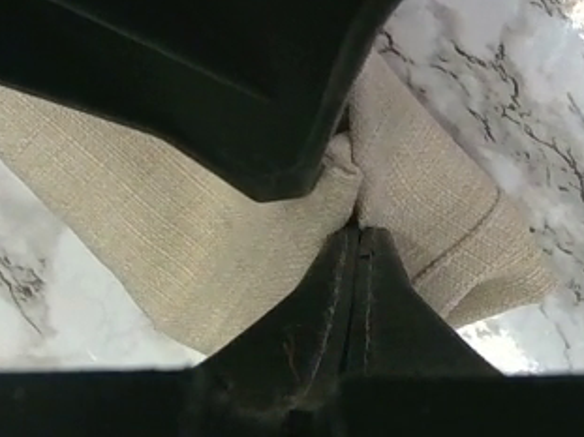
1. how far away is pixel x=181, y=44 from the camera in this shot
About 94 millimeters.
2. Give me the range from the camera to pixel x=539, y=6.
About 161 millimeters.
3. Hey, which is nearer the camera, pixel x=46, y=36 or pixel x=402, y=100?
Pixel x=46, y=36.
